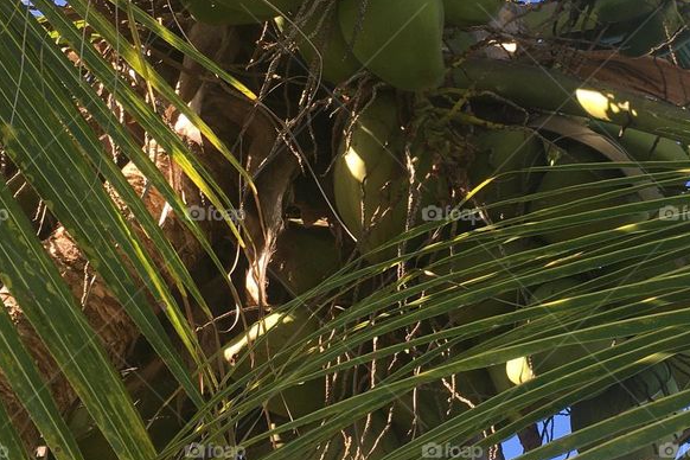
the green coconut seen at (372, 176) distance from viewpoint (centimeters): 309.8
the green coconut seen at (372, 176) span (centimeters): 23.2
